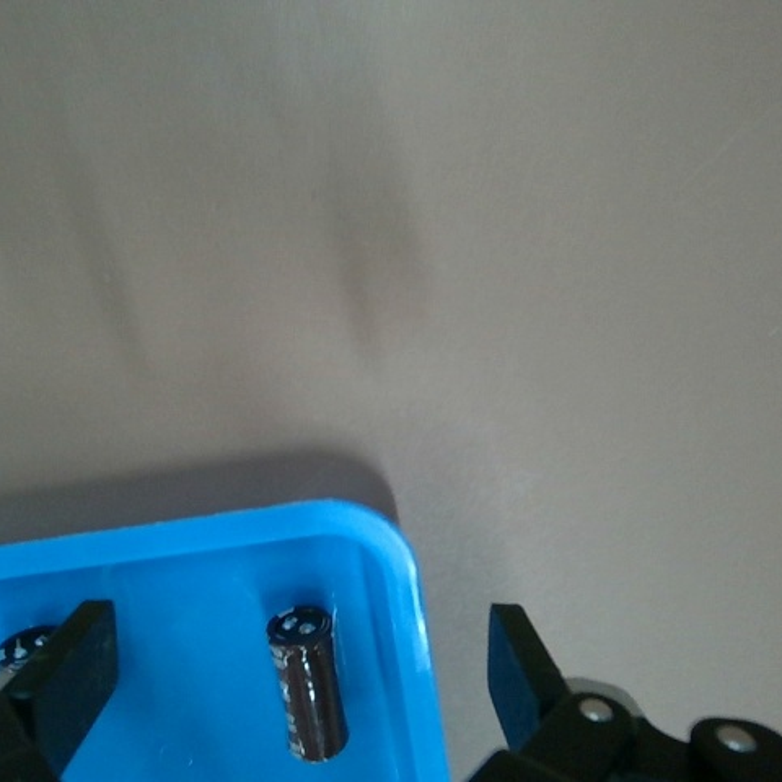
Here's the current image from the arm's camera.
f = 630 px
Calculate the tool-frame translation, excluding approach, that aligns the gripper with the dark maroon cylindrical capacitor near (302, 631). 0.007m to the left / 0.047m down
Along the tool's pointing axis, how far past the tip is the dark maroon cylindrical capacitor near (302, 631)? 0.102m
